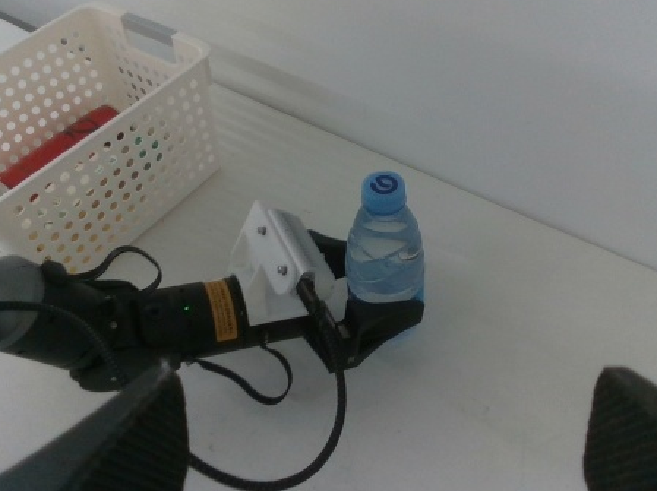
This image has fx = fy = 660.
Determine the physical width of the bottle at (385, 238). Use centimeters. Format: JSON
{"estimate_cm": 5.4}
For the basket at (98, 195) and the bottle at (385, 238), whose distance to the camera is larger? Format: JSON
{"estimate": "basket"}
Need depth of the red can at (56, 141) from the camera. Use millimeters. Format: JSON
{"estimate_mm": 724}
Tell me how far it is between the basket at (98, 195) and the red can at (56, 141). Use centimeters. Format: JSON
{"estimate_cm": 18.2}
